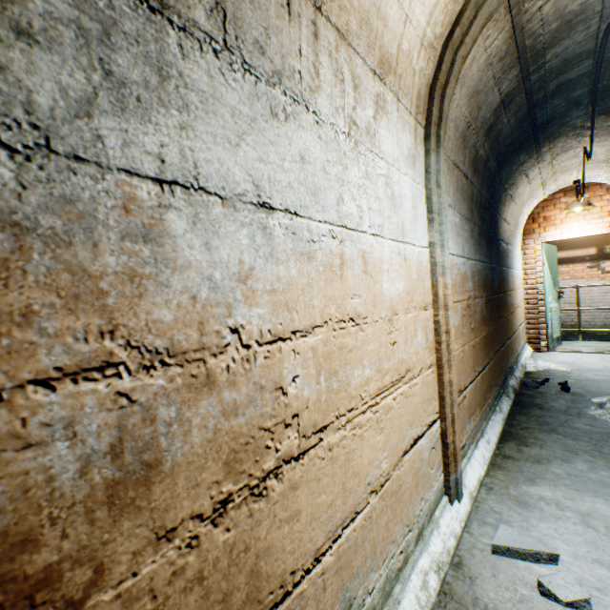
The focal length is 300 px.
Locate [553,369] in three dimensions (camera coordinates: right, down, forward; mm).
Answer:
(3854, 999, 4734)

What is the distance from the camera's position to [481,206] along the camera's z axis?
3018 millimetres

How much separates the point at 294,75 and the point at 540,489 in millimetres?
2707

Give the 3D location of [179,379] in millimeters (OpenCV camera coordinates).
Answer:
(-241, 144, 586)

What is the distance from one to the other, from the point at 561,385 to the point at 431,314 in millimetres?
3372

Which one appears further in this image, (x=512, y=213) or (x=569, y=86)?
(x=512, y=213)

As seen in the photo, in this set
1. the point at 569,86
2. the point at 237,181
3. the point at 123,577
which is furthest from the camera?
the point at 569,86

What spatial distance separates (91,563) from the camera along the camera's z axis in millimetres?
468

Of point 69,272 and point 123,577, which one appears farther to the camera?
point 123,577

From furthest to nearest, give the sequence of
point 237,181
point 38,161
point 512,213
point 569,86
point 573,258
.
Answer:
point 573,258
point 512,213
point 569,86
point 237,181
point 38,161

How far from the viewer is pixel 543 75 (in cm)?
245

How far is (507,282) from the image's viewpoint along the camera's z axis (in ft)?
14.2

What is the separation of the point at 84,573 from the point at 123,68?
0.82m

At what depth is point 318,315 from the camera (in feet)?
3.05

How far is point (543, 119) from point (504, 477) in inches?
133

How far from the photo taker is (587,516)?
1.76 meters

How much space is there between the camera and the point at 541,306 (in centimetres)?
586

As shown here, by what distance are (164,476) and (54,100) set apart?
2.09 ft

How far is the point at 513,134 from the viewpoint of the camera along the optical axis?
119 inches

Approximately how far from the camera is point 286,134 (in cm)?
85

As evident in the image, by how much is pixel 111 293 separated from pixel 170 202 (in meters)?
0.21

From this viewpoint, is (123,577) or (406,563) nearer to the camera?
(123,577)

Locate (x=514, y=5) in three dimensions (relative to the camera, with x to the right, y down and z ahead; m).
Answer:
(1.19, -1.70, 1.73)
